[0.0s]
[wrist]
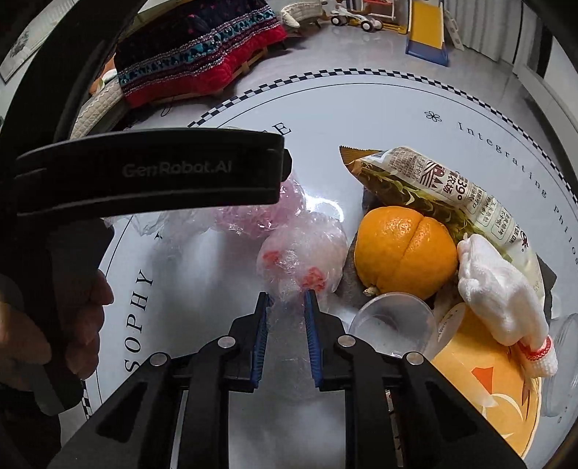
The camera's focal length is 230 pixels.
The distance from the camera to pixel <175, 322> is 0.157m.
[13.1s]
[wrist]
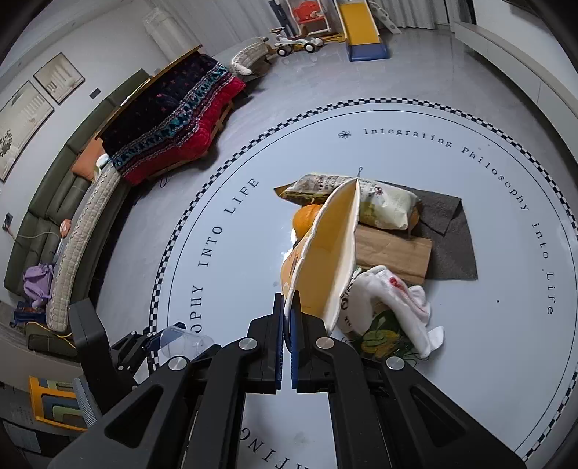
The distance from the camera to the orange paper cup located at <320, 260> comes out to 0.132m.
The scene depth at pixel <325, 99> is 1.243m.
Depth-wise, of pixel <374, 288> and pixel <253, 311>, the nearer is pixel <374, 288>.
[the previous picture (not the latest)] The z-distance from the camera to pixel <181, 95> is 1.102m.
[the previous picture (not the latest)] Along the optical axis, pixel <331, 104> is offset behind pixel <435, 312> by 0.136m.
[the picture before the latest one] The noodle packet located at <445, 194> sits 0.108m from the camera.
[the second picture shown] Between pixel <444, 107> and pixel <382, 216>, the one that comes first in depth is pixel <382, 216>.
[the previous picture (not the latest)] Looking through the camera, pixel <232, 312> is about 0.154m away.
